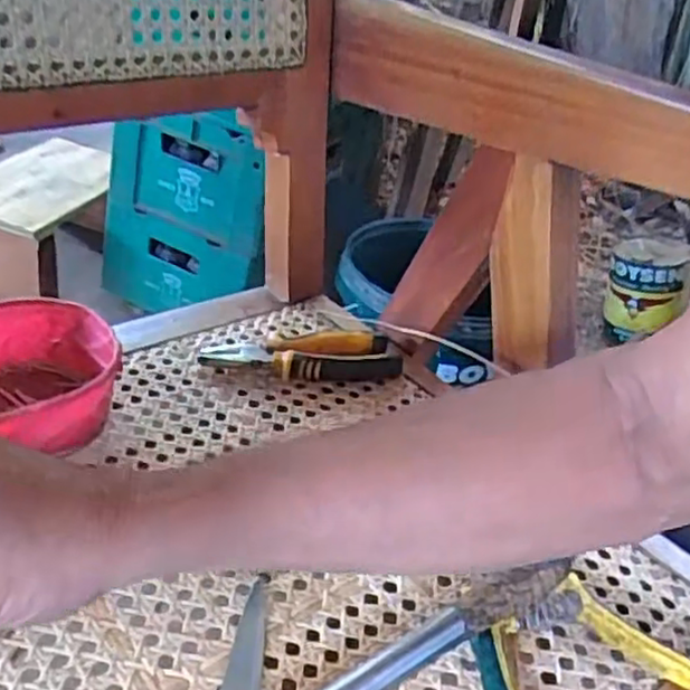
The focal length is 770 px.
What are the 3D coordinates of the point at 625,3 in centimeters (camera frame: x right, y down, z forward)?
(81.4, -99.3, 229.5)

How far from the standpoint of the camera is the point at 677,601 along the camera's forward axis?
48.3 centimetres

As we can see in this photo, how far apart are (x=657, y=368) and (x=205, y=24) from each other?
408 mm

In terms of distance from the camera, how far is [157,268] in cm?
141.9

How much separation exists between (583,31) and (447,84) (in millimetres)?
2047

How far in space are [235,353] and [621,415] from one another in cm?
34.1

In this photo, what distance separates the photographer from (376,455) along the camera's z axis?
0.32 m

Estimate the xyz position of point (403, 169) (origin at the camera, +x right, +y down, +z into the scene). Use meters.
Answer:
(0.102, -0.312, 1.376)

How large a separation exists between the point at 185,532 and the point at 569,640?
0.26 m

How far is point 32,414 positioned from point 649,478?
0.34m

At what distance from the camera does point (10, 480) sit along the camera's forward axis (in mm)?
273

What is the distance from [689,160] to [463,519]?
0.27m

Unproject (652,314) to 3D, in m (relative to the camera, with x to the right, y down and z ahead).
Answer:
(0.621, -0.061, 1.591)

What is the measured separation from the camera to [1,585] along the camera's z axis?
10.34 inches

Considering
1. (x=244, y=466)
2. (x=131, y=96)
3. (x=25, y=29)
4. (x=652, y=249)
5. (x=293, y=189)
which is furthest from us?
(x=652, y=249)

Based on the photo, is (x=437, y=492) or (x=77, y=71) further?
(x=77, y=71)

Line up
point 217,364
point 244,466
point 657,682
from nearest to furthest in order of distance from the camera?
1. point 244,466
2. point 657,682
3. point 217,364

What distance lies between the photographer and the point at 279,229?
687mm

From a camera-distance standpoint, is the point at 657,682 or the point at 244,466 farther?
the point at 657,682

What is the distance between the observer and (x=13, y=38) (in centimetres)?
47.4

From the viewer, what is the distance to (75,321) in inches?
22.07

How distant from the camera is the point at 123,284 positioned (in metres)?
1.50

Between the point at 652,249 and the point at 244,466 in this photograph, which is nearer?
the point at 244,466
